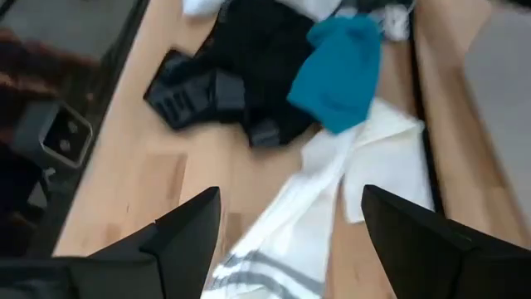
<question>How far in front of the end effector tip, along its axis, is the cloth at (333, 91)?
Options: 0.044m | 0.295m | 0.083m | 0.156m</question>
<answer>0.156m</answer>
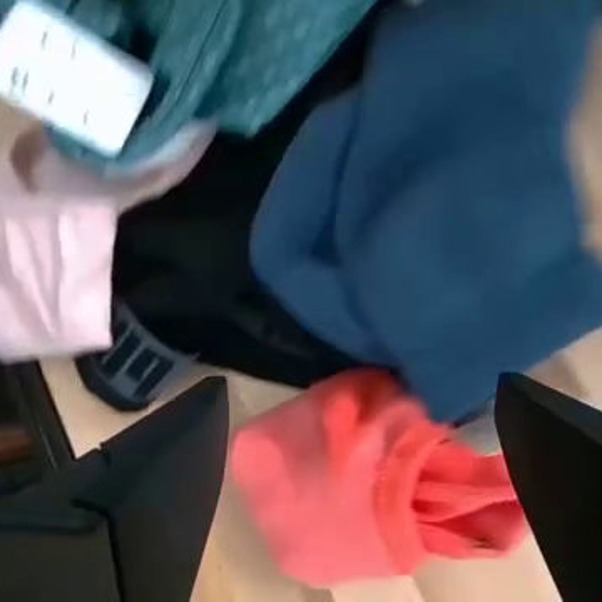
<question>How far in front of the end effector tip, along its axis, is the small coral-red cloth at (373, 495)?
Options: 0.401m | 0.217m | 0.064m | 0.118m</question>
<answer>0.064m</answer>
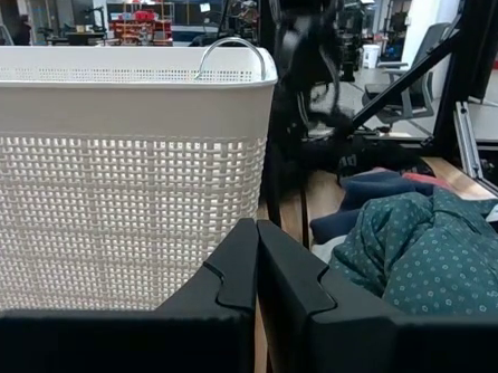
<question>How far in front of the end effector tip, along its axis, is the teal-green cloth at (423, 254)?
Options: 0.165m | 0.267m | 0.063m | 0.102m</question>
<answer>0.165m</answer>
